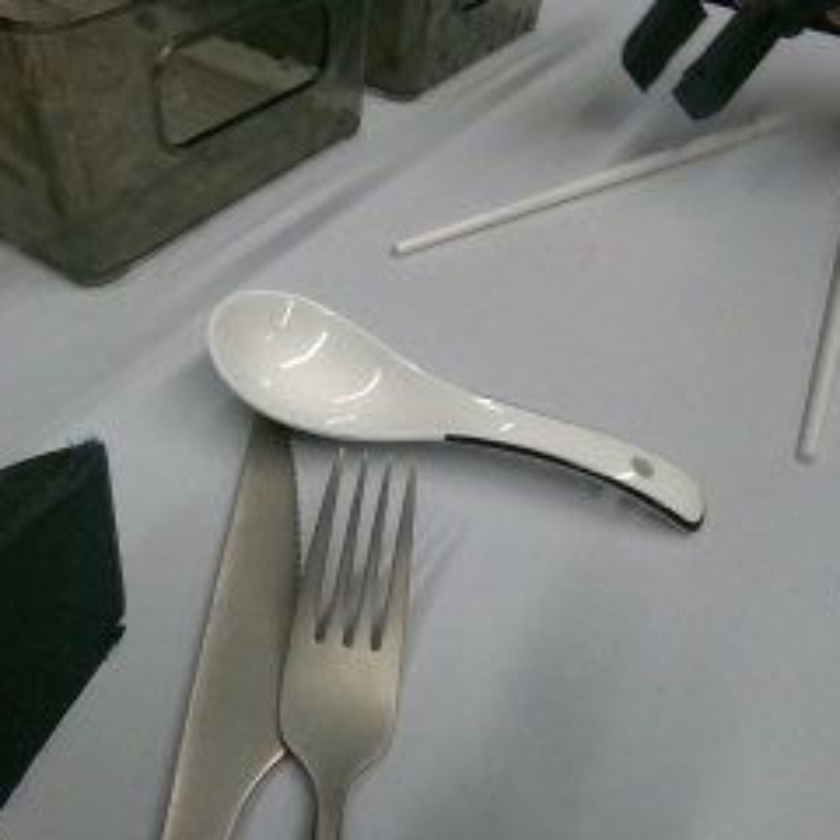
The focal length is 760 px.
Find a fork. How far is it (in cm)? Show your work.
Location: (341, 687)
Edge pixels: (292, 641), (400, 654)
Size in pixels = √((400 - 292)² + (654 - 641)²) = 109 px
Actual size ≈ 2.3 cm
Depth = focal length × actual size / size in pixels = 760 × 2.3 / 109 = 16.0 cm
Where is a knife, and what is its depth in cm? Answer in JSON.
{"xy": [232, 747], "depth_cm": 14.3}
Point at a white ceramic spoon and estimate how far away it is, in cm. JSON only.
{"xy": [302, 362], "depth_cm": 20.6}
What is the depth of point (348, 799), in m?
0.141
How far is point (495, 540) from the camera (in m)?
0.186
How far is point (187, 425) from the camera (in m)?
0.200
